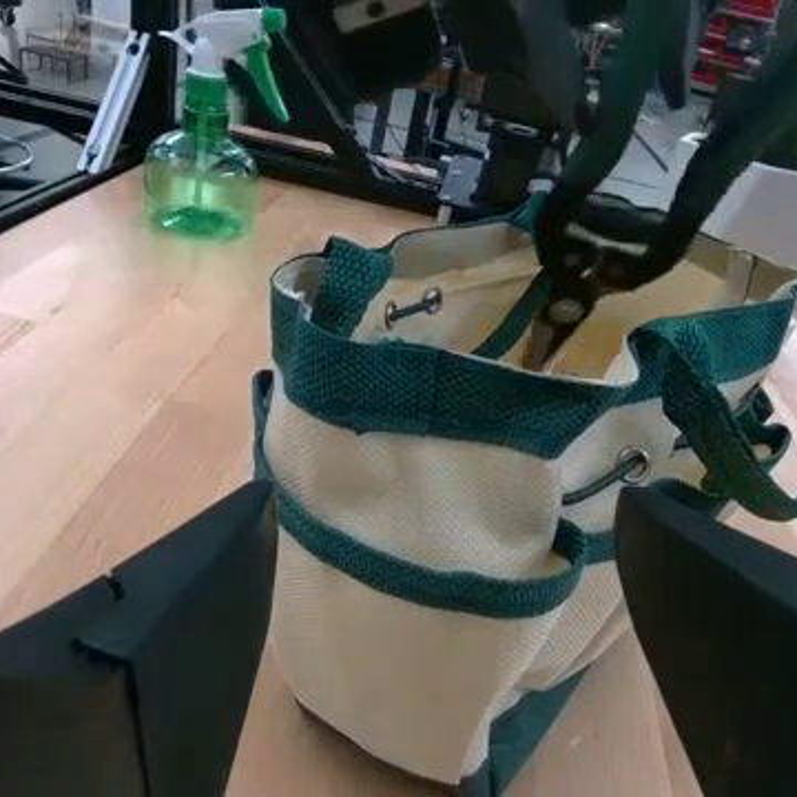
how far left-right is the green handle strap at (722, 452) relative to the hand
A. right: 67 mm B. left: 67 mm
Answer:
A
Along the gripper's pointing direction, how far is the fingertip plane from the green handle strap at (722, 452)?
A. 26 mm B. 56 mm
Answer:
B
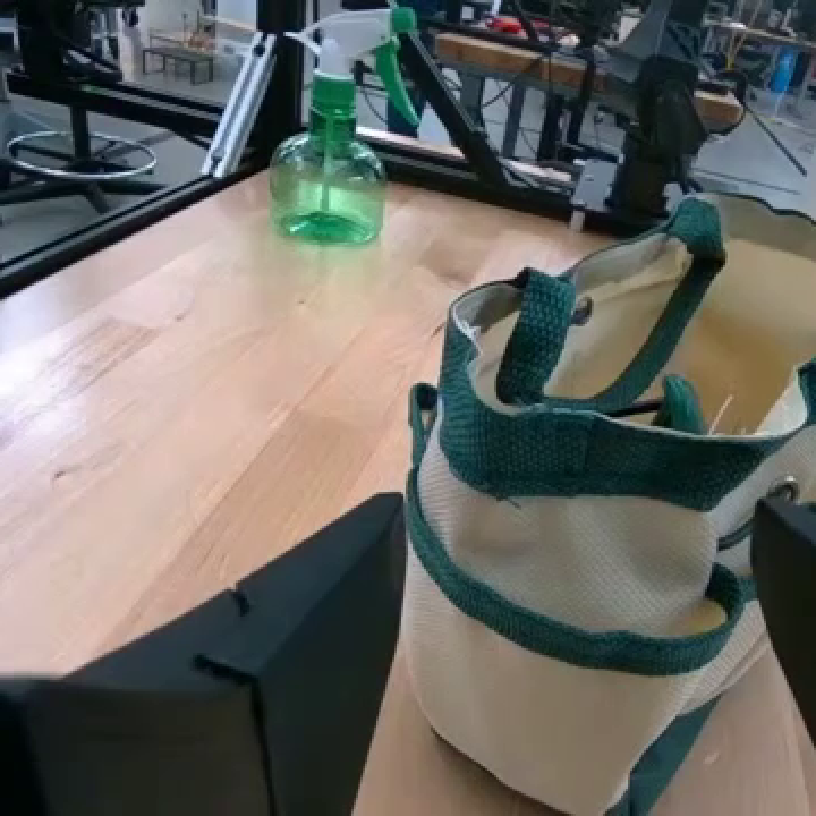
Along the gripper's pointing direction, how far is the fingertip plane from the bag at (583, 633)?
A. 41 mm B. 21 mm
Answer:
B
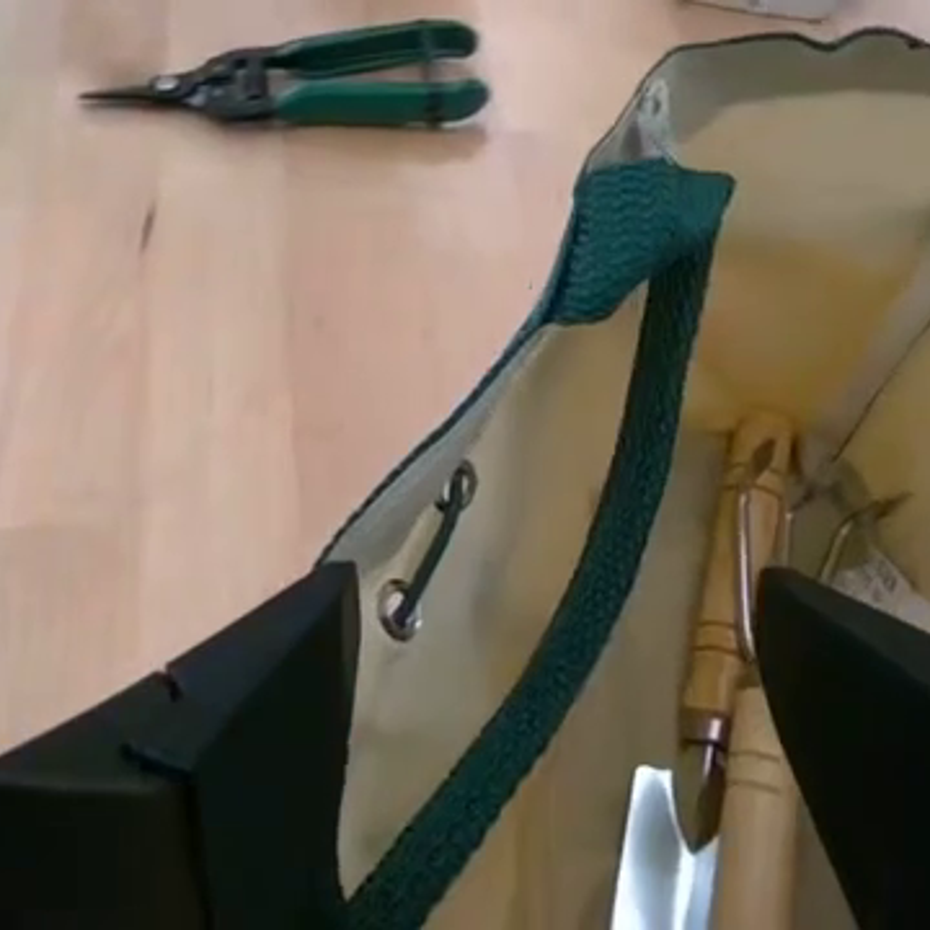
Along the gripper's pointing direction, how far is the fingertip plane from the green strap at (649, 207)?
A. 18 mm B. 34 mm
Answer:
B
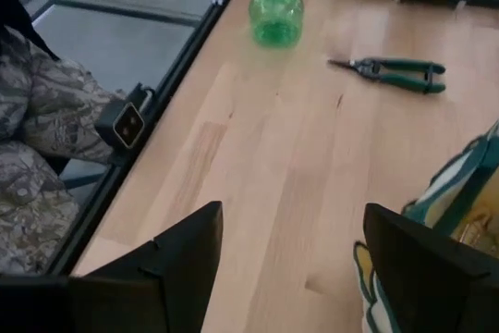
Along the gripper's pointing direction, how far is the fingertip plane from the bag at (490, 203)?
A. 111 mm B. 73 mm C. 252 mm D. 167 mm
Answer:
D
